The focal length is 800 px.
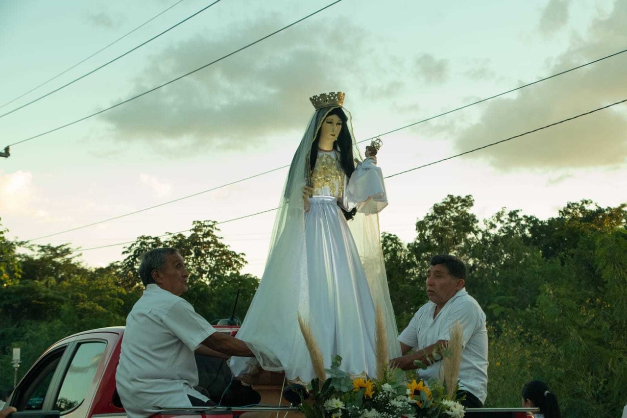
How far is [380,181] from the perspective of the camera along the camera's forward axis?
572 cm

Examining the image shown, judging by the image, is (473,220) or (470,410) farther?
(473,220)

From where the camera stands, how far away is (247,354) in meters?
4.76

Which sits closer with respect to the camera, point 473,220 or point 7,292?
point 473,220

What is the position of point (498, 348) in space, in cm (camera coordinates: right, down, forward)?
(309, 232, 1335)

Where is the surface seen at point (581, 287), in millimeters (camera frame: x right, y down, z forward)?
(3747, 1097, 11219)

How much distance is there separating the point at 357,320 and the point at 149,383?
1333 mm

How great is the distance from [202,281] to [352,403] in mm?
25688

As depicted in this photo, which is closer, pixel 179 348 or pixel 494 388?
pixel 179 348

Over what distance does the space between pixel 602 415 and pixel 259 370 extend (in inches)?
280

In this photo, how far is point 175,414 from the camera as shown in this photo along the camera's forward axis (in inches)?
170

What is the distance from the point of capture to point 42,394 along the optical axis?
6.13 metres

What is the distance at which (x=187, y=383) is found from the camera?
4.86 metres

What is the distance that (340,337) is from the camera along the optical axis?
16.3 ft

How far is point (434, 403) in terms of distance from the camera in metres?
3.77

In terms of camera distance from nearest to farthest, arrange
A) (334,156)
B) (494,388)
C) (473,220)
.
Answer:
(334,156), (494,388), (473,220)

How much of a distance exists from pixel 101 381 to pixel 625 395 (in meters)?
7.38

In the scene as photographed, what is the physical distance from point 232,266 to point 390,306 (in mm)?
30620

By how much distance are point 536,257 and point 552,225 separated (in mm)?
27688

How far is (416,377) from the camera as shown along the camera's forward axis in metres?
5.22

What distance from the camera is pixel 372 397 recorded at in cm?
370

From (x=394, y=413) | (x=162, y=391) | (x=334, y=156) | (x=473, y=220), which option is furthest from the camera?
(x=473, y=220)

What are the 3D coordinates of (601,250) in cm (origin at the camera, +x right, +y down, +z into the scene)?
(365, 53, 1016)
